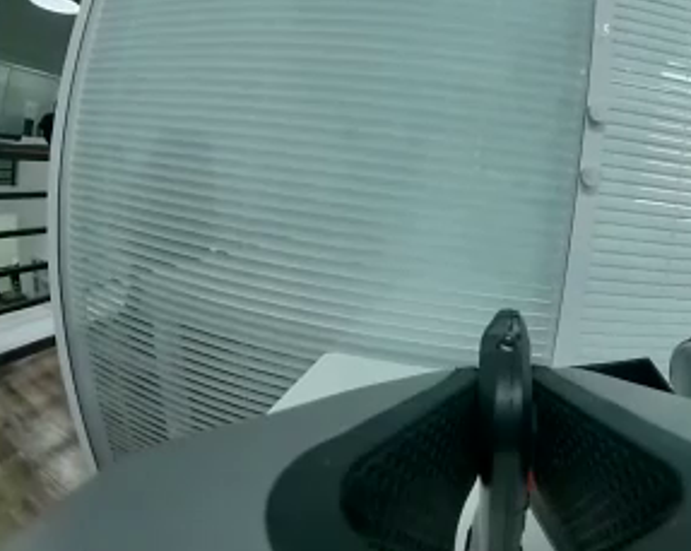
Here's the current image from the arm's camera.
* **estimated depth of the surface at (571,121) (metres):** 0.430
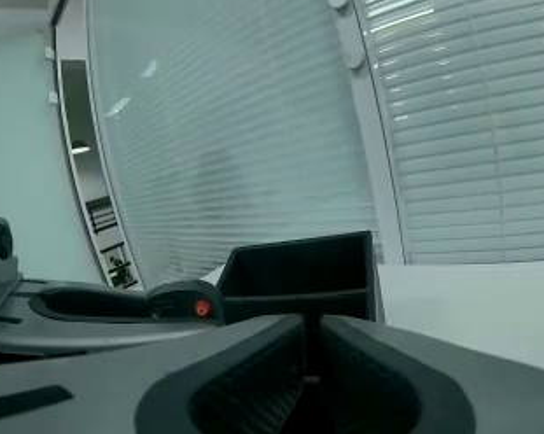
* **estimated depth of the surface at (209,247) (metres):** 0.765
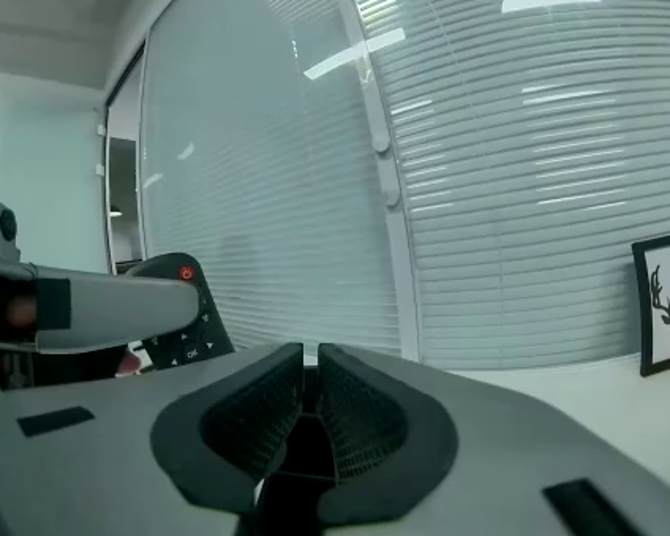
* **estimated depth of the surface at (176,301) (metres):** 0.099
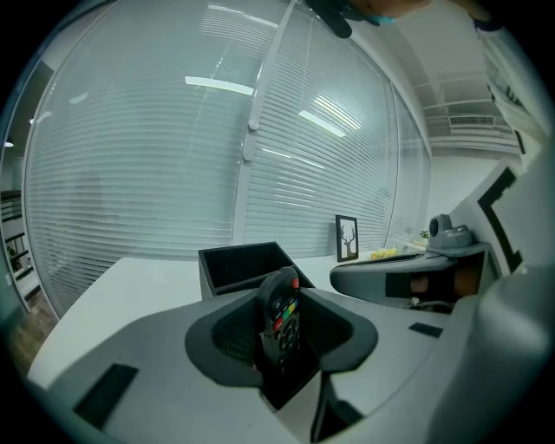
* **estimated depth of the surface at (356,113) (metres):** 0.534
